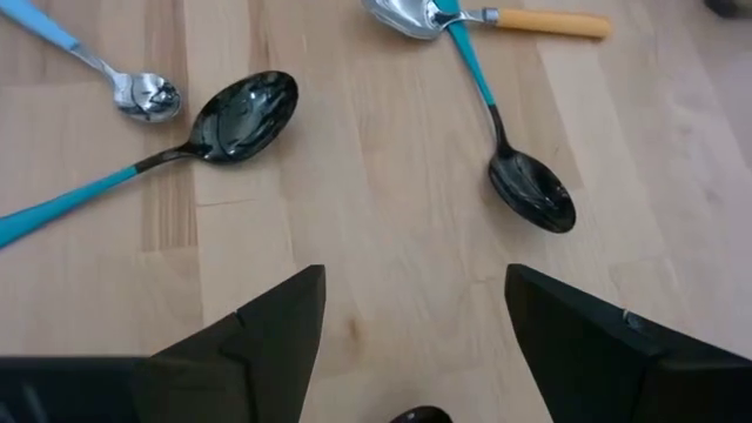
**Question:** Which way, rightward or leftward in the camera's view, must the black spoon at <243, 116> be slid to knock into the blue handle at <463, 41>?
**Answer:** rightward

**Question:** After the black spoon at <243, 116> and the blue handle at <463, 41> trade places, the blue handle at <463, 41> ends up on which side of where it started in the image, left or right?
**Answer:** left

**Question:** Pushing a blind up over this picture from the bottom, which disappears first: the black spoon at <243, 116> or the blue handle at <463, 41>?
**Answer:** the black spoon

